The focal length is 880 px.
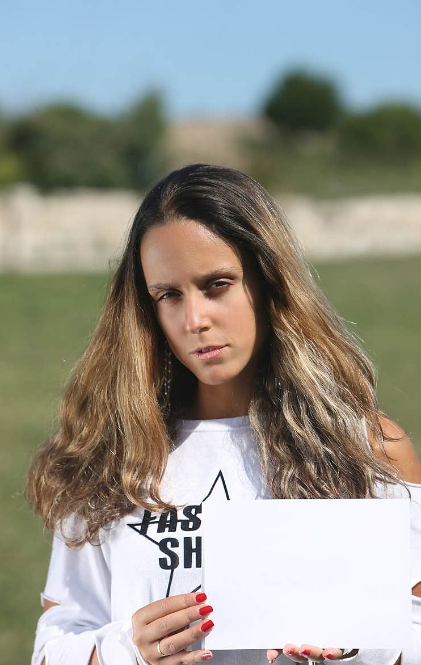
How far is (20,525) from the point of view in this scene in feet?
22.2

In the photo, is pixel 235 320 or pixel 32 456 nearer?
pixel 235 320

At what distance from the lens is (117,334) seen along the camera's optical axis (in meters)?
1.78

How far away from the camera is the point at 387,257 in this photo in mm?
19907

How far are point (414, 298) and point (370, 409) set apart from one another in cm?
1477

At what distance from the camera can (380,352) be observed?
41.8ft

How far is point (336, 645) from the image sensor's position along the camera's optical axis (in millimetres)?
1405

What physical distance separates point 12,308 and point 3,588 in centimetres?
959

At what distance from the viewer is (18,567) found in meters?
5.94

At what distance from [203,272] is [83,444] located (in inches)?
17.8

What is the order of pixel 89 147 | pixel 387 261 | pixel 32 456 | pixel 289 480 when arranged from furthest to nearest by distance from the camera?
pixel 89 147, pixel 387 261, pixel 32 456, pixel 289 480

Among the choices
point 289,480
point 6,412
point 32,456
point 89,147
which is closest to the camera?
point 289,480

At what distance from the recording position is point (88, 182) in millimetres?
28301

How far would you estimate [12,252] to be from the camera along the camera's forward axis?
63.8 ft

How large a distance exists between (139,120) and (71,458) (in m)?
31.4

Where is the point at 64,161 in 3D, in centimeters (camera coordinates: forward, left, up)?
(2798, 465, 543)

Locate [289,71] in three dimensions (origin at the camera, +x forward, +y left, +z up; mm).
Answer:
(40304, -3622, 11957)

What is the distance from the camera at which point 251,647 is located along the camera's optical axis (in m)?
1.40

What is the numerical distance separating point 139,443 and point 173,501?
13cm

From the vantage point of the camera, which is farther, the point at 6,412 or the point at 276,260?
the point at 6,412

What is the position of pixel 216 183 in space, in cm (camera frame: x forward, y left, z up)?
(163, -1, 28)

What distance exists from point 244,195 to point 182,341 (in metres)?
0.29

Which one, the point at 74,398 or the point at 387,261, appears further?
the point at 387,261
